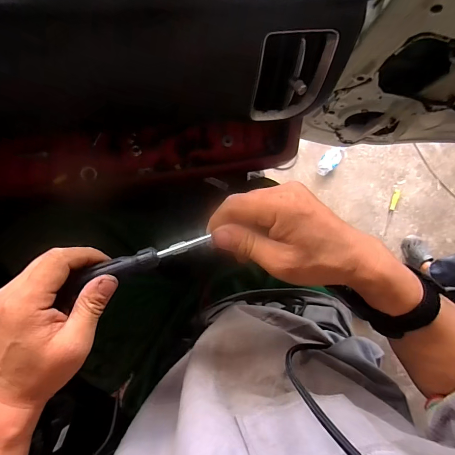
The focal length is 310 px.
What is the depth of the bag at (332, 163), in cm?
169.1
